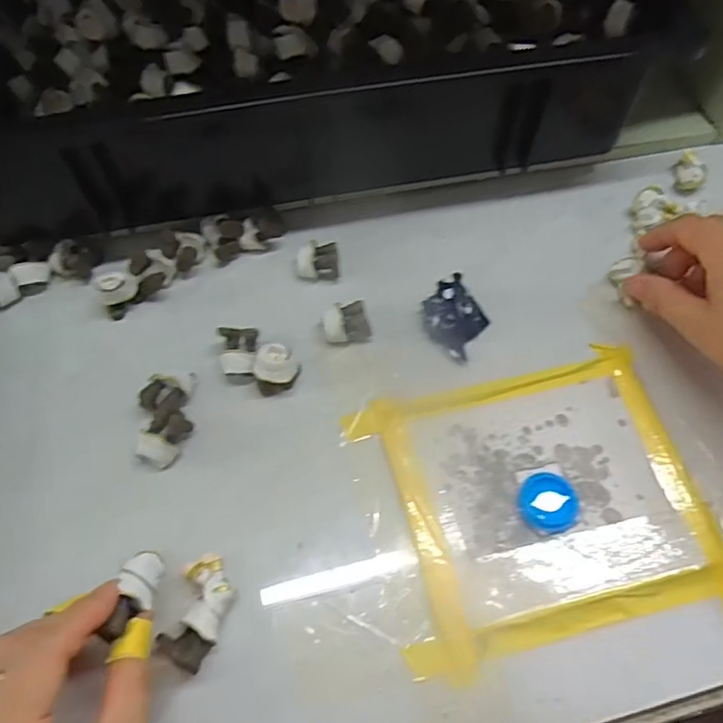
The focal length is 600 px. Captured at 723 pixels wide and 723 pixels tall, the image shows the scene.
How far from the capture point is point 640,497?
0.309m

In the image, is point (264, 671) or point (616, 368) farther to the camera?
point (616, 368)

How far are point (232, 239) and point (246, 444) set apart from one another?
13.5cm

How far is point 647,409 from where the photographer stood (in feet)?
1.086

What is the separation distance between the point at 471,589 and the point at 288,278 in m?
0.212

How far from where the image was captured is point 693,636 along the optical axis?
27.7 cm

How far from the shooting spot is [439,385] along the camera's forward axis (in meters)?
0.342

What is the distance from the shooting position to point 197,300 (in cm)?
37.3

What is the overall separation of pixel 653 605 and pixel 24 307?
0.387 m

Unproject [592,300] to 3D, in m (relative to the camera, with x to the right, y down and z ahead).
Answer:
(0.145, -0.038, 0.373)

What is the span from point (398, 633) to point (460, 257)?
22.8cm

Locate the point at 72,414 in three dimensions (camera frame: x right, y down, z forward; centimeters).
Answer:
(-15.9, 2.9, 32.8)

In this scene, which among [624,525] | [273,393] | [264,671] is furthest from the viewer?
[273,393]

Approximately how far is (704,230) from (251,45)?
277 millimetres

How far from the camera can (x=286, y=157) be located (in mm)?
410

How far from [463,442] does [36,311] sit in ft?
0.886

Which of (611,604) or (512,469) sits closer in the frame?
(611,604)

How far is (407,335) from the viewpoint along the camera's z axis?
354 millimetres

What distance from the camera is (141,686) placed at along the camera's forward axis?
23.7cm

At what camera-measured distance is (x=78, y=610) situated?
232 millimetres

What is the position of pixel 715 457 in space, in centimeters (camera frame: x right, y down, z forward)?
(19.0, 5.2, 32.0)

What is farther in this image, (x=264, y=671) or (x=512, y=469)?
(x=512, y=469)

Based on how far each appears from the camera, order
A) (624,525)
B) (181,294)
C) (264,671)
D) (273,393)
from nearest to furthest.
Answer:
(264,671) → (624,525) → (273,393) → (181,294)
